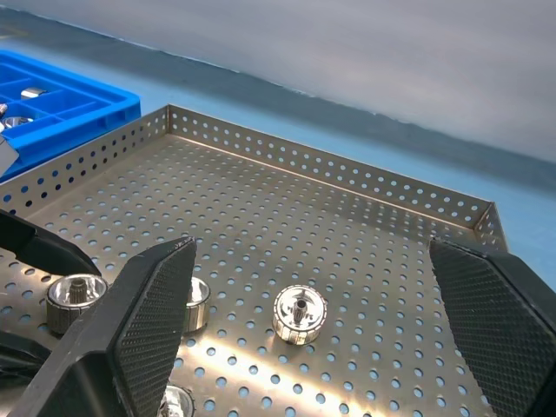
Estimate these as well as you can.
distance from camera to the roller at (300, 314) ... 23.2 cm
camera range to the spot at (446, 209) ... 39.7 cm
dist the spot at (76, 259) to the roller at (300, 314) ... 15.7 cm
